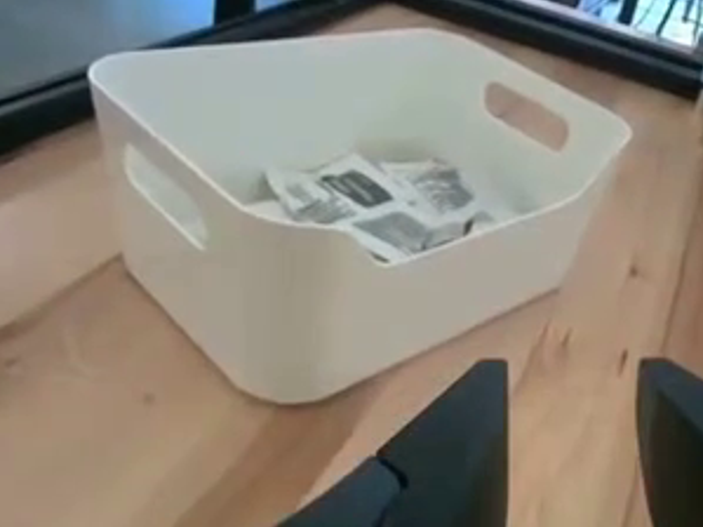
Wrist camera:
Input: Where along the depth axis is point x=231, y=269, counting from the camera? Roughly is fine.
Output: Estimated at 26 centimeters.
Input: Along the viewing direction, how far away is point x=137, y=229? Roughly is fine.
Output: The camera is 31 centimeters from point x=137, y=229.
Input: dist point x=243, y=278 to point x=370, y=67? Roughly is fine.
Output: Estimated: 18 centimeters.
Input: which of point x=243, y=278 and point x=50, y=337 does the camera see from farther away
Output: Farther: point x=50, y=337
Input: What's the straight distance from point x=137, y=229 over to point x=231, y=269? Roughly is fine.
Output: That's roughly 6 centimeters.
Input: Is it the case that point x=370, y=67 lies farther from the camera than point x=346, y=518?
Output: Yes
